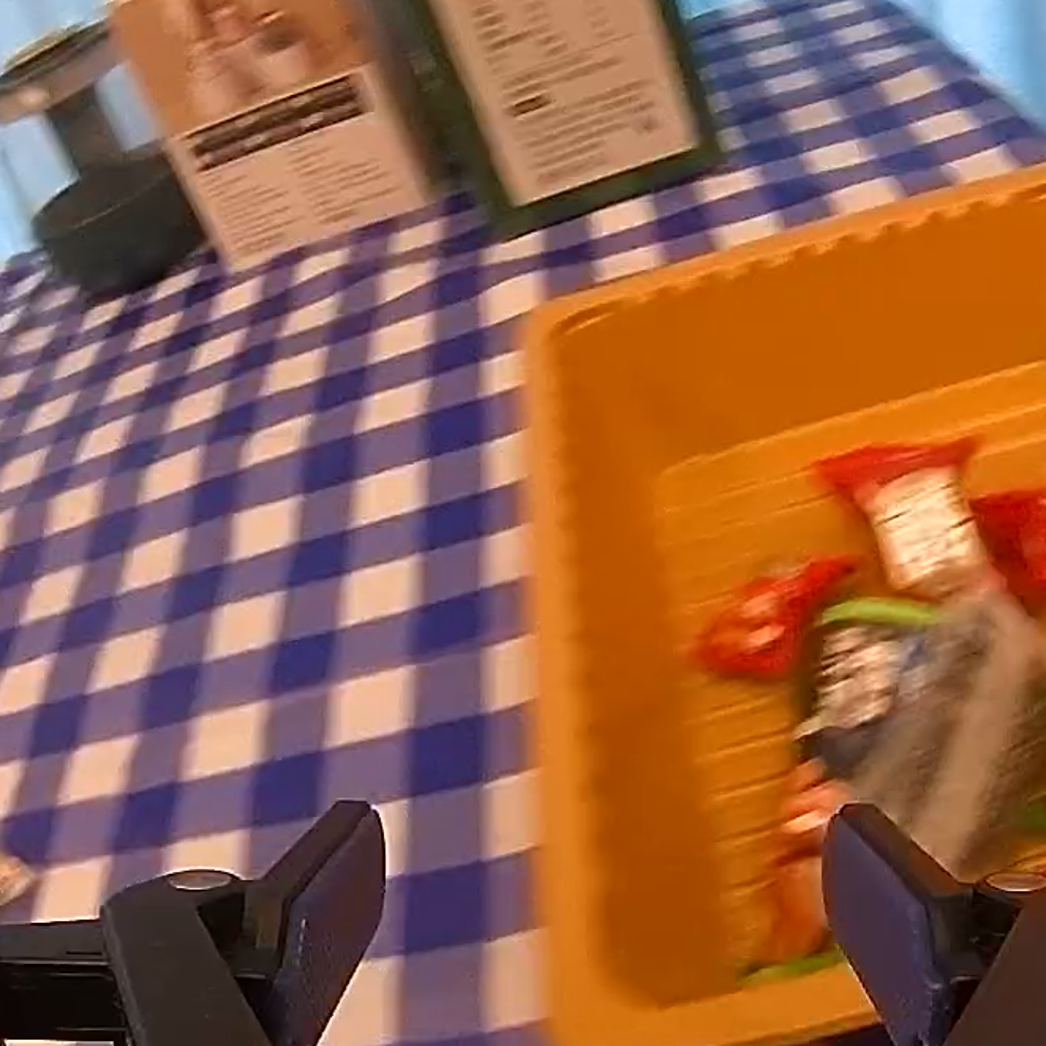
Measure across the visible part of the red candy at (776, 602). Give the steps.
Actual span ≈ 4.1 cm
Edges: (732, 675), (802, 561)
Span in pixels = sqrt((802 - 732)^2 + (675 - 561)^2) = 134 px
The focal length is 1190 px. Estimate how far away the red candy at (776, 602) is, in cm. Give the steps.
Distance = focal length * actual span / span in pixels = 1190 * 4.1 / 134 = 36.4 cm
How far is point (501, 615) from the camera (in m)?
0.402
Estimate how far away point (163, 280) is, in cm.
70.7
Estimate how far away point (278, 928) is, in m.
0.094
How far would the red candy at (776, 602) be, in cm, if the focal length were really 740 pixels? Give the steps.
Distance = focal length * actual span / span in pixels = 740 * 4.1 / 134 = 22.6 cm
